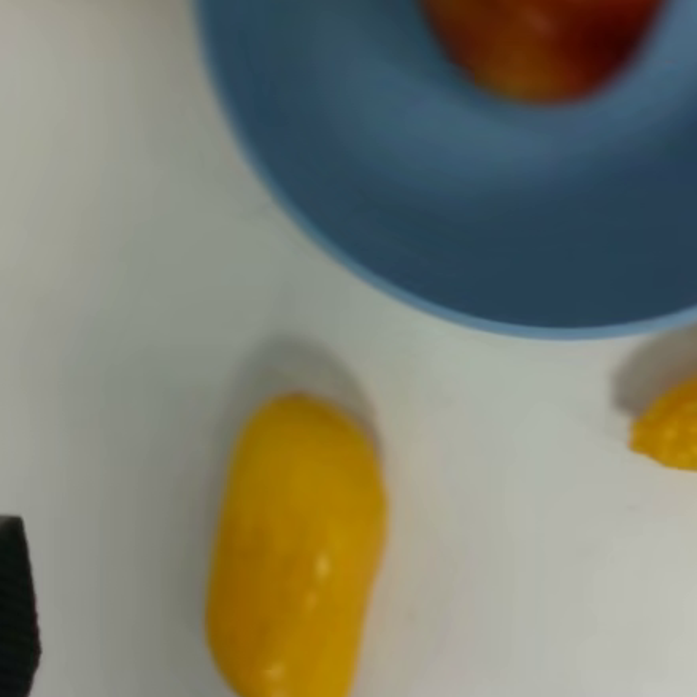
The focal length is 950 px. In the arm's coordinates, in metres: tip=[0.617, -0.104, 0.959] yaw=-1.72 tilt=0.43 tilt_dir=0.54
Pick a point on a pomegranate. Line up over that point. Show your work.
Pomegranate: pixel (540, 24)
Going straight down, the gripper lands at: (561, 391)
Offset right in the image ≈ -0.001 m
Offset up in the image ≈ 0.111 m
Image right, in the arm's axes = (cos(yaw), sin(yaw)) = (cos(-1.72), sin(-1.72)) = (-0.149, -0.989)
Image up, in the arm's axes = (-sin(yaw), cos(yaw)) = (0.989, -0.149)
Move = offset right × image right + offset up × image up = -0.001 × (-0.149, -0.989) + 0.111 × (0.989, -0.149) = (0.110, -0.016) m
New position = tip + move = (0.617, -0.104) + (0.110, -0.016) = (0.727, -0.120) m
Distance to move = √(0.110² + (-0.016)²) = 0.111 m
Lined up before the move (within 0.02 m)? 0.111 ≥ 0.02, so no
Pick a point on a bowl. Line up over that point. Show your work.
Bowl: pixel (500, 215)
Going straight down, the gripper lands at: (561, 391)
Offset right in the image ≈ -0.018 m
Offset up in the image ≈ 0.061 m
Image right, in the arm's axes = (cos(yaw), sin(yaw)) = (cos(-1.72), sin(-1.72)) = (-0.149, -0.989)
Image up, in the arm's axes = (-sin(yaw), cos(yaw)) = (0.989, -0.149)
Move = offset right × image right + offset up × image up = -0.018 × (-0.149, -0.989) + 0.061 × (0.989, -0.149) = (0.063, 0.009) m
New position = tip + move = (0.617, -0.104) + (0.063, 0.009) = (0.680, -0.095) m
Distance to move = √(0.063² + 0.009²) = 0.064 m
Lined up before the move (within 0.02 m)? 0.064 ≥ 0.02, so no
